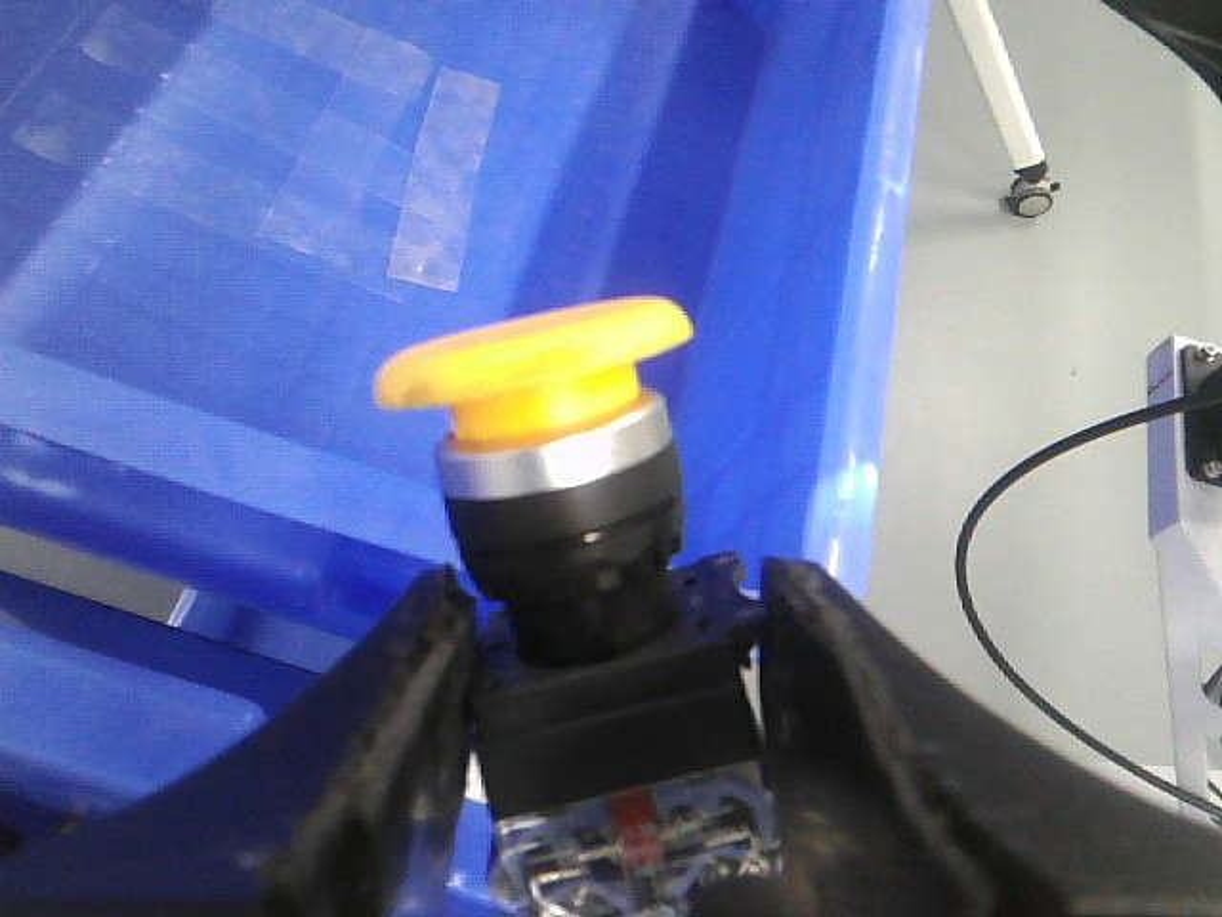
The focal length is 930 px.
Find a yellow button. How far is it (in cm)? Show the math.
Pixel: (531, 381)
Endpoints: (421, 406), (678, 345)
Span in the image = √((678 − 421)² + (406 − 345)²) = 264 px
True span ≈ 3.0 cm
Depth = focal length × true span ÷ span in the image = 930 × 3.0 ÷ 264 = 10.6 cm
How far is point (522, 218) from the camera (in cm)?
43.5
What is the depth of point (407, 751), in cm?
8.3
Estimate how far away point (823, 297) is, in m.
0.259
